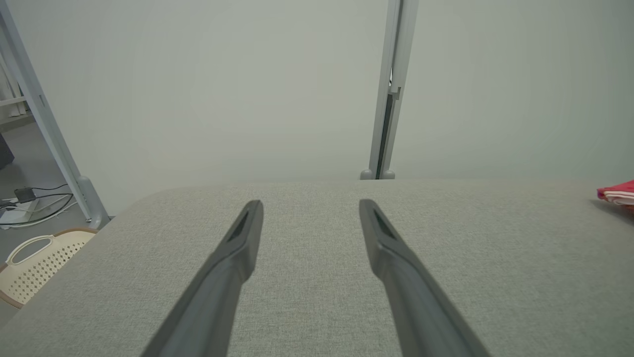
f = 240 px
Is point 70,14 more in the foreground than point 168,304? Return JSON. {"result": false}
Which is closer to the camera if you compare point 310,152 and point 130,312? Return JSON. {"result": "point 130,312"}
Tell me the distance between the camera and point 446,49. Measure in mm. Return JSON. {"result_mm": 648}
What distance is point 451,105 from the camera at, in mm? Return JSON. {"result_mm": 721}
Find the depth of point 134,179. Measure in mm. Return JSON. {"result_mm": 811}
what's the real distance point 130,312 to point 70,14
Measure in mm. Return JSON. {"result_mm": 793}
